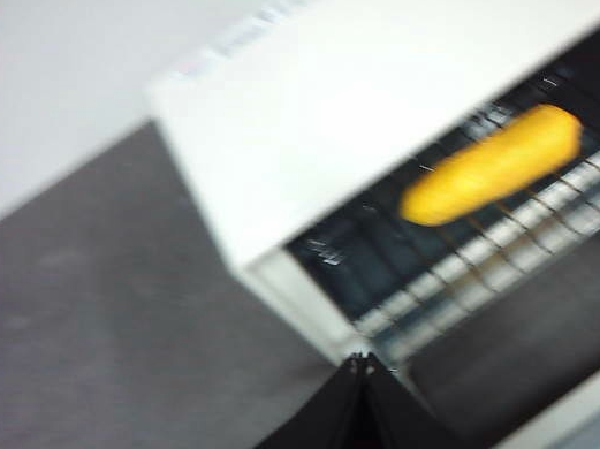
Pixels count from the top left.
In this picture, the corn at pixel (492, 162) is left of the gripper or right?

Right.

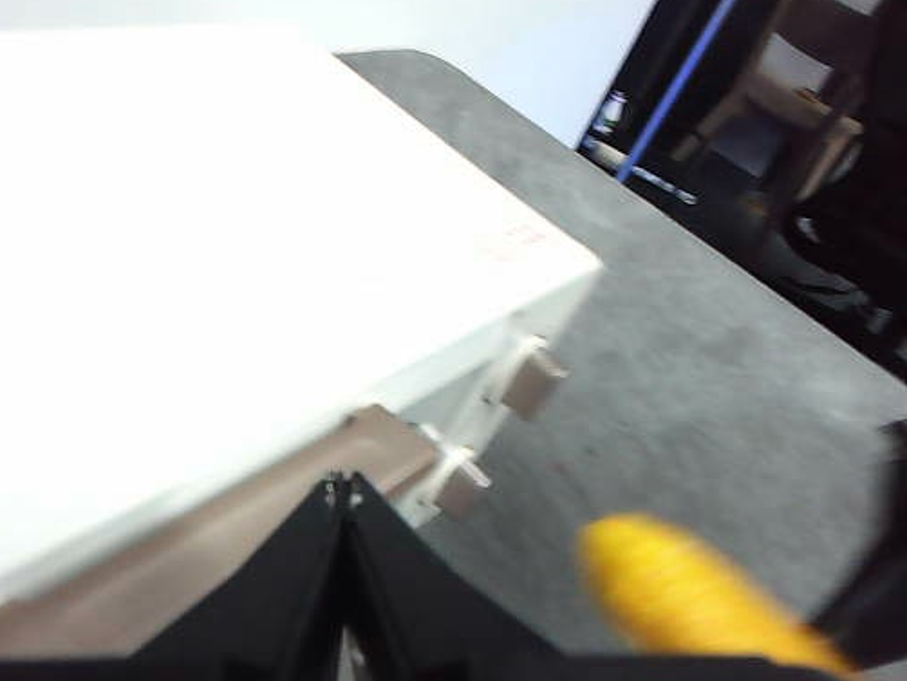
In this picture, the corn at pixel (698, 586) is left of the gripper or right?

Right.

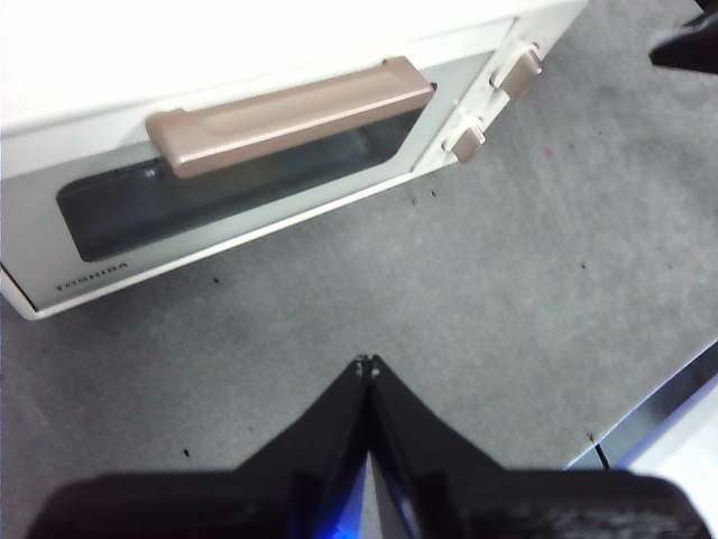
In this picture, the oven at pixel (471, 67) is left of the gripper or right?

Right.

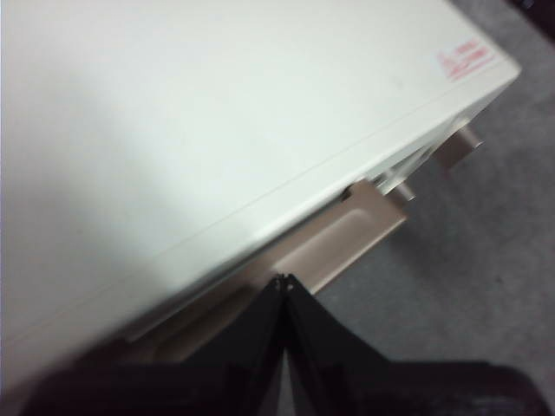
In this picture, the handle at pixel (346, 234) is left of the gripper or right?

Right.

